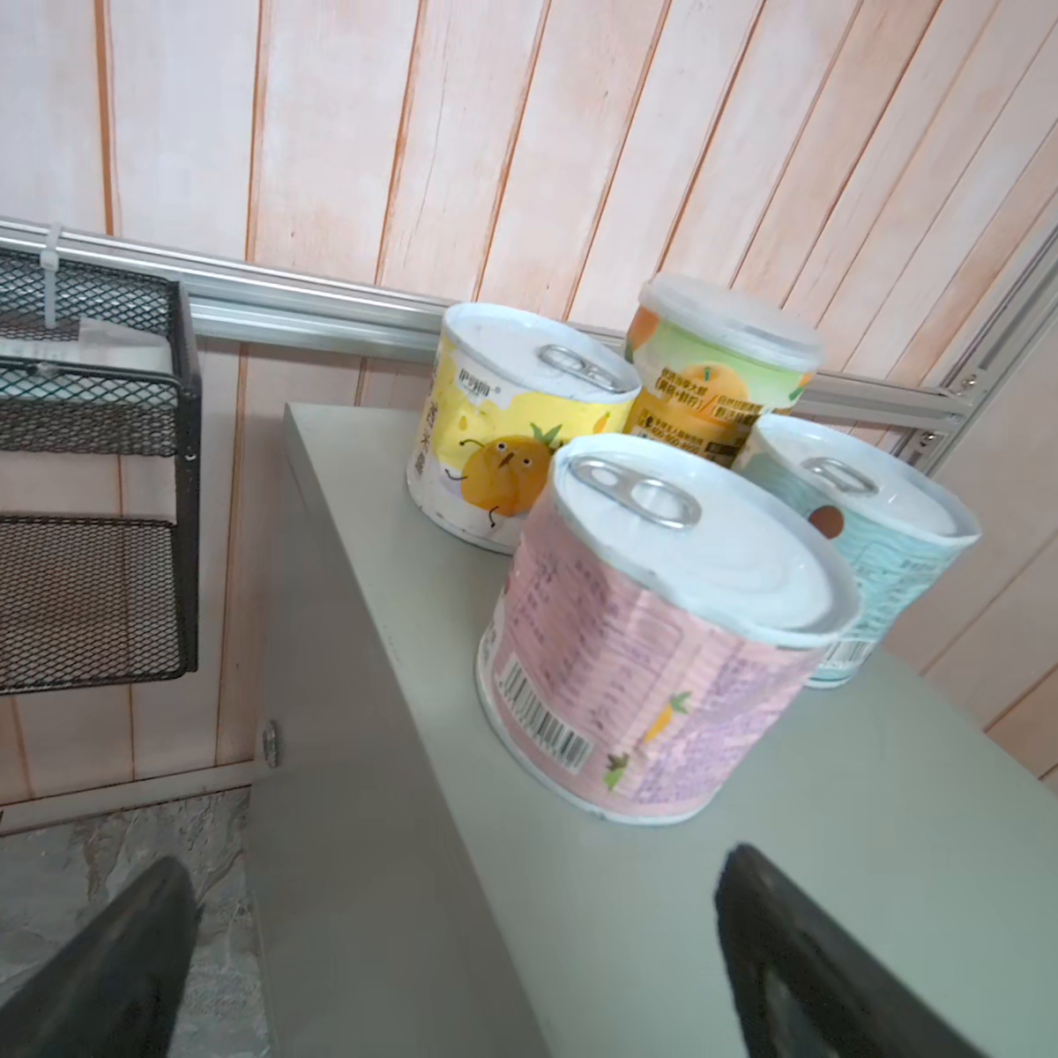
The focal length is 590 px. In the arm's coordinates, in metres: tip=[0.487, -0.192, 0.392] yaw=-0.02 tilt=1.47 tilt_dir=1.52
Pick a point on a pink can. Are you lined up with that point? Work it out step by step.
Pink can: at (651, 631)
Where the gripper would land if lowered vertically: (413, 980)
Offset right in the picture: about 0.036 m
Offset up in the picture: about 0.040 m
Picture right, in the arm's axes = (cos(yaw), sin(yaw)) = (cos(-0.02), sin(-0.02)) = (1.000, -0.020)
Picture up, in the arm's axes = (-sin(yaw), cos(yaw)) = (0.020, 1.000)
Move = offset right * picture right + offset up * picture up = 0.036 * (1.000, -0.020) + 0.040 * (0.020, 1.000) = (0.037, 0.039) m
New position = tip + move = (0.487, -0.192) + (0.037, 0.039) = (0.524, -0.153) m
Length of the move = sqrt(0.037^2 + 0.039^2) = 0.054 m
Lined up (within 0.02 m)? 0.054 >= 0.02, so no
